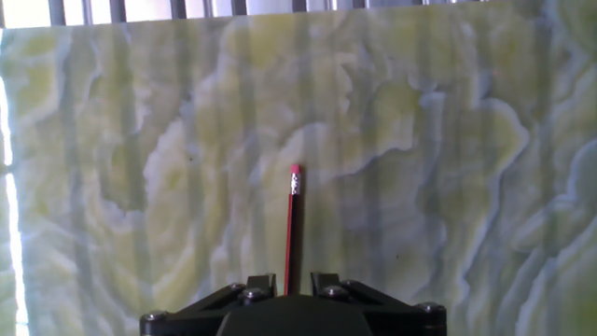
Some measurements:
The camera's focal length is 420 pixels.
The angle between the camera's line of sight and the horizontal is 87°.
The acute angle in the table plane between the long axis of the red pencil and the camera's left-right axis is 90°.
